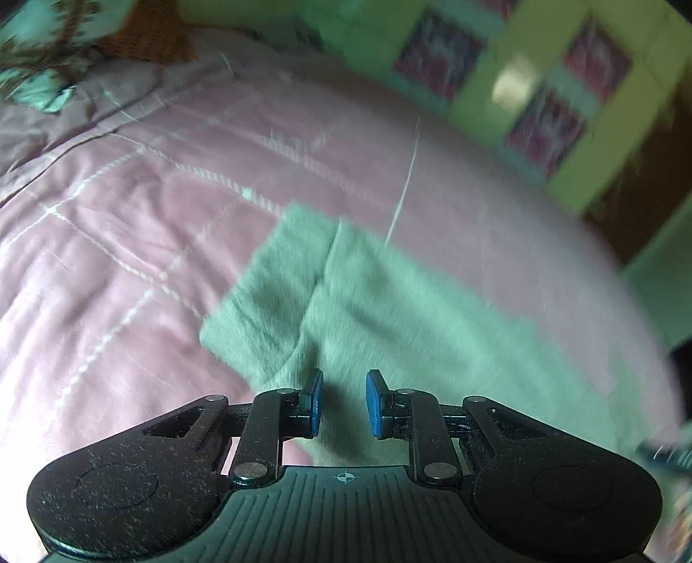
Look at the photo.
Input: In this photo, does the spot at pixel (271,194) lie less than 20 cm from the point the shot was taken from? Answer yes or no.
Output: no
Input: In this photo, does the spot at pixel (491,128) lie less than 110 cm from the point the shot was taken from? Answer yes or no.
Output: no
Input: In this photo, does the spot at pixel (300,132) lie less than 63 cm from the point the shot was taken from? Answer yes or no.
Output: yes
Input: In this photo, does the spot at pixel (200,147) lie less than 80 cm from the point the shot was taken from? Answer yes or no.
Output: yes
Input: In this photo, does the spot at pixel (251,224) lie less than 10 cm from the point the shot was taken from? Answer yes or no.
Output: no
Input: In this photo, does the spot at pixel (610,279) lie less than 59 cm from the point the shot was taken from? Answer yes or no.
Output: no
